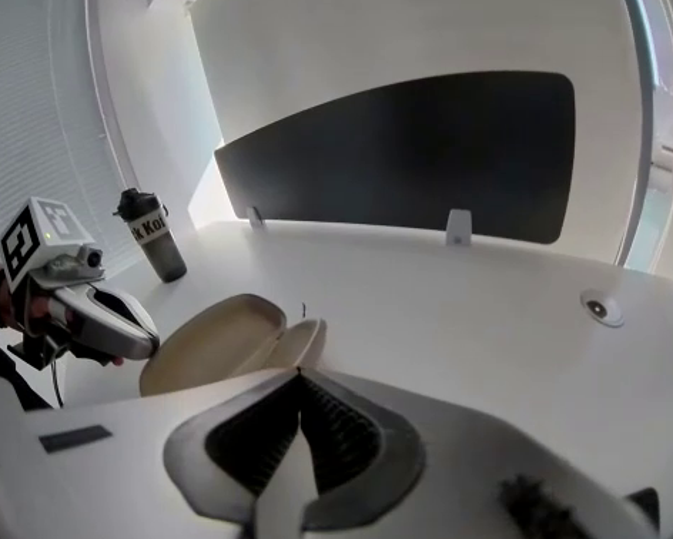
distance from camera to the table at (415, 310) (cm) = 24.9
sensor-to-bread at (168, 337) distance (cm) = not in this picture
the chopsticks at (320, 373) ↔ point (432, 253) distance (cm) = not in this picture
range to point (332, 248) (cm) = 40.5
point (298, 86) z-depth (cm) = 49.5
